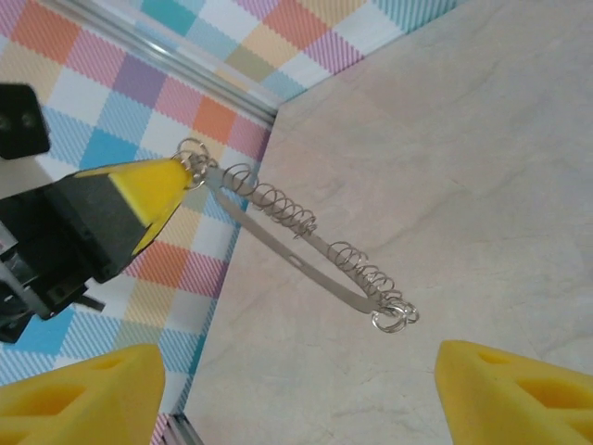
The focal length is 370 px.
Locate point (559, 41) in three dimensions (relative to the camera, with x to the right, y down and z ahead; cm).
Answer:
(25.2, -17.3, 34.1)

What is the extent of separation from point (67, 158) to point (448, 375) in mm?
782

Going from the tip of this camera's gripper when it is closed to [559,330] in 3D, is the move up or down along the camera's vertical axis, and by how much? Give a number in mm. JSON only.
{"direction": "down", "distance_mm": 43}

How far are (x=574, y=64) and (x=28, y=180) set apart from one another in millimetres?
437

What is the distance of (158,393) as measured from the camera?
0.094 metres

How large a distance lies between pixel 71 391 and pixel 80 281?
6.57 inches

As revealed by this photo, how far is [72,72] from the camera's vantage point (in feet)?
2.295

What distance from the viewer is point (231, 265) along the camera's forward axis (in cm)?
78.3

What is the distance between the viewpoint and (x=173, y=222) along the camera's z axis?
795 millimetres

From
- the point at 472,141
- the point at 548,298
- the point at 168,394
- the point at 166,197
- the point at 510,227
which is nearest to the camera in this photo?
the point at 166,197

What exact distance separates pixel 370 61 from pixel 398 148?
0.709 ft

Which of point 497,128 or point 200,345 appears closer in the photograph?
point 497,128

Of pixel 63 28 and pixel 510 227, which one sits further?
pixel 63 28

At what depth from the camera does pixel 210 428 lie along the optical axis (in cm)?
62.0

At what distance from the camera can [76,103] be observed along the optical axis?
70.2 cm

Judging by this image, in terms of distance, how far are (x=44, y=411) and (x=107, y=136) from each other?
76.2 centimetres

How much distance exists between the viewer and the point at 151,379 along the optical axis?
3.49 inches

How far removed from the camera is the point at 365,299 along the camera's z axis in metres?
0.416

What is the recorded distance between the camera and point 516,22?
15.28 inches

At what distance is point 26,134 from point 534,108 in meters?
0.409

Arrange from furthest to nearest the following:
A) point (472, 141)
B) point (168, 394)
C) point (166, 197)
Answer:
1. point (168, 394)
2. point (472, 141)
3. point (166, 197)

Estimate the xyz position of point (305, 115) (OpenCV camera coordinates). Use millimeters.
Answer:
(26, -218, 734)

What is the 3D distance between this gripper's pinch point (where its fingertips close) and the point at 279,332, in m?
0.476

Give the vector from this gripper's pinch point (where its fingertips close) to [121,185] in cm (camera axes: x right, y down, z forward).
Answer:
(-9.3, -5.5, 10.3)

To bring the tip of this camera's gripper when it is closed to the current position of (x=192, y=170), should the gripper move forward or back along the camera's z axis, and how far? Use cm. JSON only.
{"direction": "forward", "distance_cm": 12.5}

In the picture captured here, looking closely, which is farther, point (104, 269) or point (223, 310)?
point (223, 310)

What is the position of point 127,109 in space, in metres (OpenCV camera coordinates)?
(-0.342, -0.236, 0.750)
